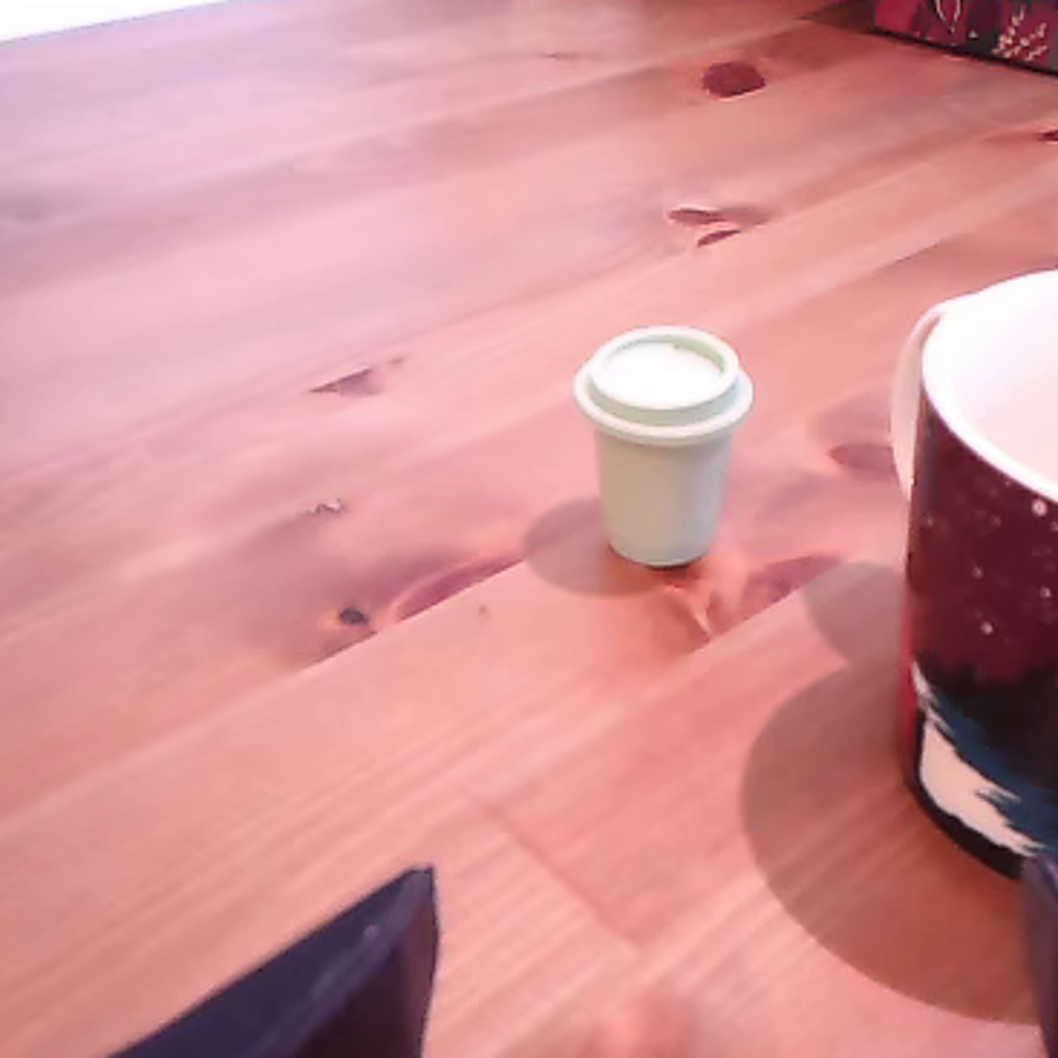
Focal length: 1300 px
Query: Report the longest visible dimension of the coffee capsule. In mm, please. A rough figure will do.
Result: 50
Query: I need the width of the coffee capsule. In mm, please. A rough figure will do.
Result: 30
Query: If I'm looking through this camera, how far away is the coffee capsule, in mm? A rough figure will do.
Result: 259
Query: Depth to the desk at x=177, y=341, please. In mm, please. A rough figure will do.
Result: 354
Query: How far is the coffee capsule at x=664, y=448 to the desk, in mm? A rough figure will do.
Result: 168
